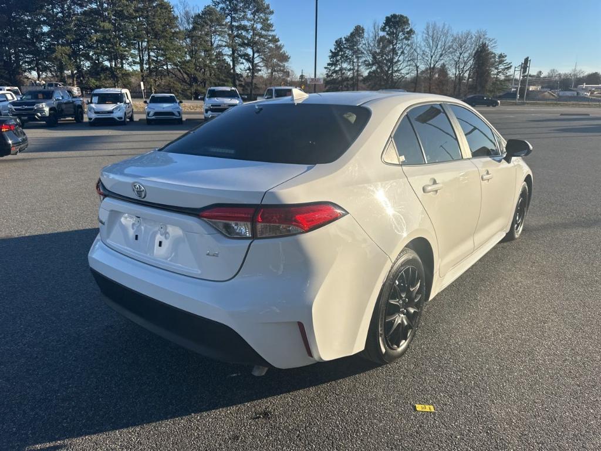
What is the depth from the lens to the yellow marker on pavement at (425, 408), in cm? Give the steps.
Edge pixels: (415, 407), (434, 408)
True span across the line of sight ≈ 11.1 cm
Apparent span = √((434 - 415)² + (408 - 407)²) = 19 px
Focal length ≈ 440 px
Depth = focal length · true span / apparent span = 440 · 11.1 / 19 = 257.1 cm
